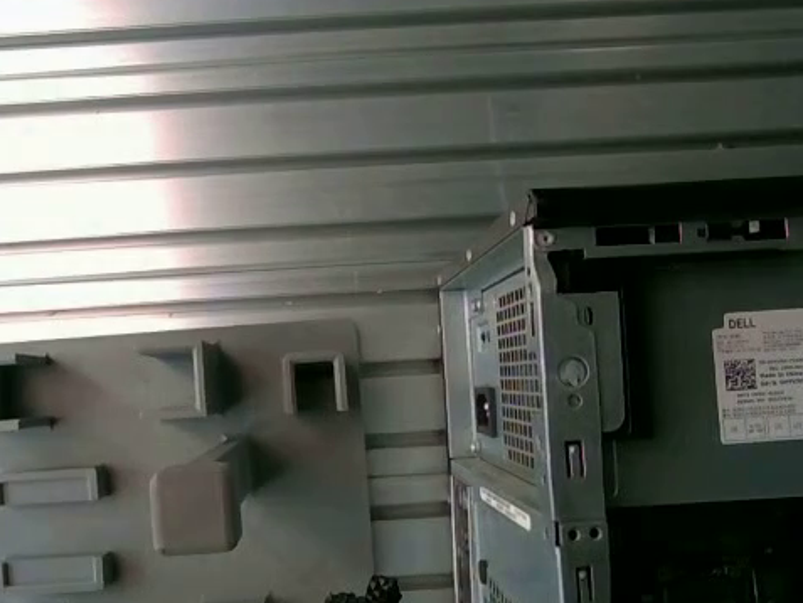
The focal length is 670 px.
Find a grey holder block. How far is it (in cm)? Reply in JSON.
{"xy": [196, 496], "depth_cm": 22.7}
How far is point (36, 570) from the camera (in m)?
0.356
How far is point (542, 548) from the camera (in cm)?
21.2
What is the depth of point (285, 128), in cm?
37.7
